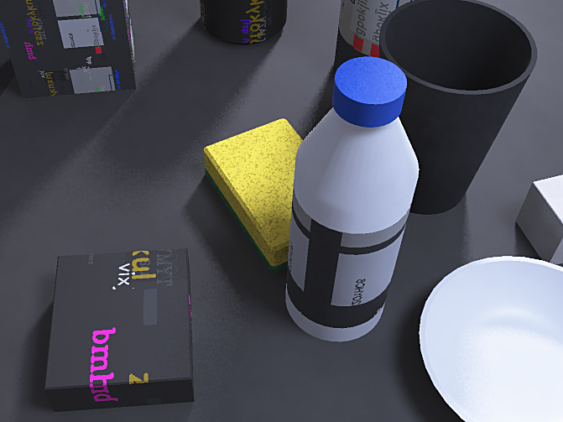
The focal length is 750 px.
Question: How far is the spot at pixel (439, 407) from me, looking through this camera? No need to be exact. Say it as you would aloud.
Answer: Four hundred one millimetres.

Question: How far is the bottle near (350, 204) from me, looking through this camera? No need to be exact. Say it as you would aloud.
Answer: Three hundred thirty-three millimetres.

Question: How far is the cup near (456, 61) from me, looking through this camera? No need to be exact. Say it as you would aloud.
Answer: Four hundred sixty-eight millimetres.

